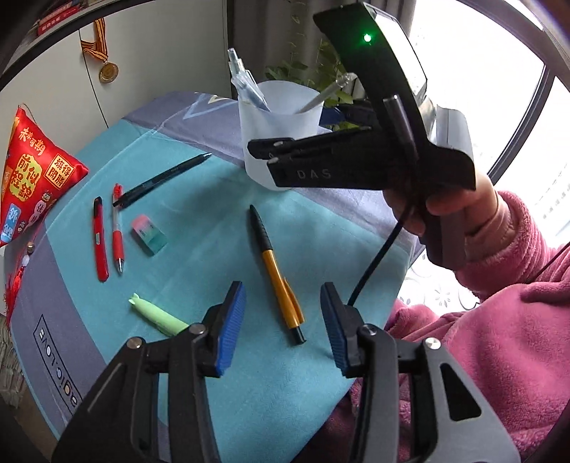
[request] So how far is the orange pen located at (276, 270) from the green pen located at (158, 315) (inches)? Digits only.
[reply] 4.0
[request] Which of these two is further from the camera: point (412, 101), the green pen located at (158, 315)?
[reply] green pen located at (158, 315)
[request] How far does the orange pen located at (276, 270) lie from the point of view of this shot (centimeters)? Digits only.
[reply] 17.3
